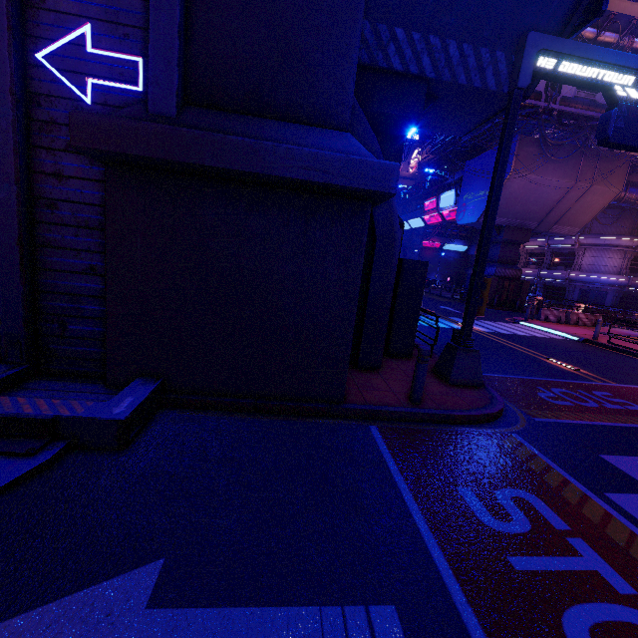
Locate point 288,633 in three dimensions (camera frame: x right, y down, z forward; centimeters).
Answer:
(-22, 224, 227)

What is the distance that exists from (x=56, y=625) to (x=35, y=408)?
2616 mm

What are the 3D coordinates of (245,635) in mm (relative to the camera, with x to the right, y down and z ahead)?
(-512, 2211, 2229)

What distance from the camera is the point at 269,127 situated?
4.85 meters

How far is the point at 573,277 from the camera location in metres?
41.0

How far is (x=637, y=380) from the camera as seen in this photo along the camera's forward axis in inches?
405

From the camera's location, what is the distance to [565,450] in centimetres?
531

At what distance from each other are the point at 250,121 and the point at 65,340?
181 inches

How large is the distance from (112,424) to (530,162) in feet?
104

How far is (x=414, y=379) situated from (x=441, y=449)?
135 cm

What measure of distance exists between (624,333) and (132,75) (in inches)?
1112

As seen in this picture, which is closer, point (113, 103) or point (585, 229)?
point (113, 103)

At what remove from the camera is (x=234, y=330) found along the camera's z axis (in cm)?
514

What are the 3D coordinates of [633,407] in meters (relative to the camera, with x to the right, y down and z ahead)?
(7.64, 2.14, 7.75)

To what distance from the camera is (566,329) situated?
19.3 m

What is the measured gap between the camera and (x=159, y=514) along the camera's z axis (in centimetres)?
312

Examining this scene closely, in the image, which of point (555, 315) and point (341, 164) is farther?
point (555, 315)

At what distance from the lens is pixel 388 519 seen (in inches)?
134

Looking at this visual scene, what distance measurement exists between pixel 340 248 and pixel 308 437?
2941 mm

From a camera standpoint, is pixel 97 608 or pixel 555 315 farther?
pixel 555 315

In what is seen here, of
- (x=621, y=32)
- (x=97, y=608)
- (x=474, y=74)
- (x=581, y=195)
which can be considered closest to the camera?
(x=97, y=608)

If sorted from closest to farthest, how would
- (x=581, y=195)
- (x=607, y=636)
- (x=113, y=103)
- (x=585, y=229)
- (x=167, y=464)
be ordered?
(x=607, y=636), (x=167, y=464), (x=113, y=103), (x=581, y=195), (x=585, y=229)

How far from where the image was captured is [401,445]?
16.0 ft
